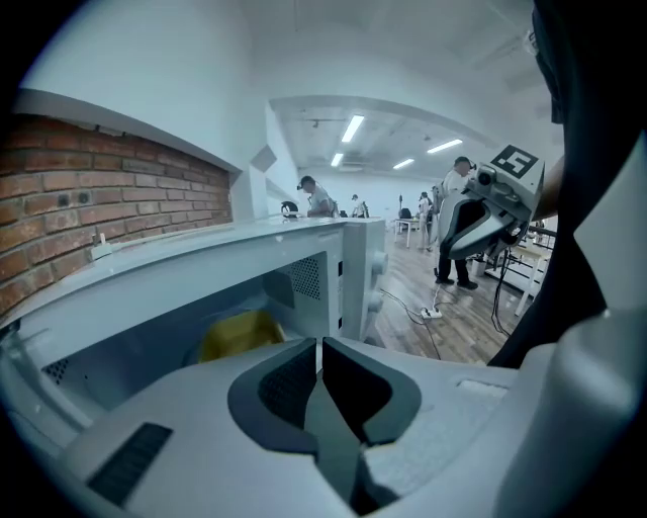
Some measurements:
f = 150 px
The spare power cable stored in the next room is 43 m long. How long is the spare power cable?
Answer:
43 m
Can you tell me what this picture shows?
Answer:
A wide-angle view from a gripper in front of an open white microwave-like appliance with a yellow object inside, in a bright room with a brick wall section and several people in the background.
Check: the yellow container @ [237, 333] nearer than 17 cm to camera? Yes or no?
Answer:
No.
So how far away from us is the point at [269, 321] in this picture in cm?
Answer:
24.1
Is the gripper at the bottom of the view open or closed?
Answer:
Mostly closed, with a small gap
